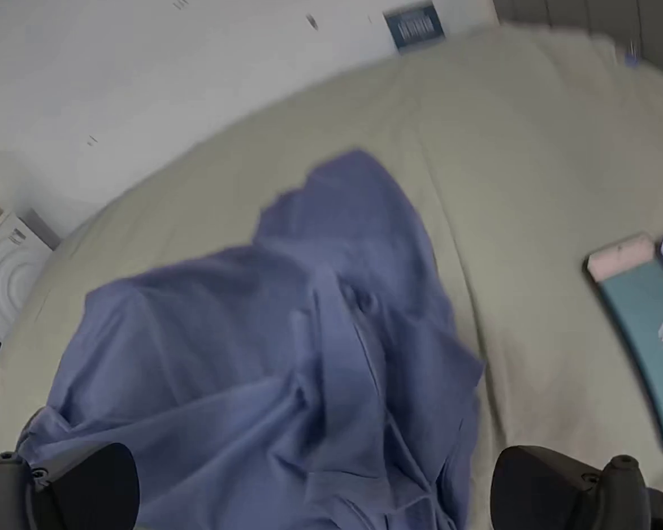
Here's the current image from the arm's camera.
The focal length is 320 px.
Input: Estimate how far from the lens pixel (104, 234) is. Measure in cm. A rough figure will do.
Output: 81 cm.
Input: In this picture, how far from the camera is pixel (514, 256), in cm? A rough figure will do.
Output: 24 cm.
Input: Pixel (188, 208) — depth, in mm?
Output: 588 mm.
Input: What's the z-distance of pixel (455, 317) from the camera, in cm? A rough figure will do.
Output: 23 cm.
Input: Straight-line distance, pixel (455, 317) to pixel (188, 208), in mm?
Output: 540 mm.
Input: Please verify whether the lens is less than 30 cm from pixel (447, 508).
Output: Yes.
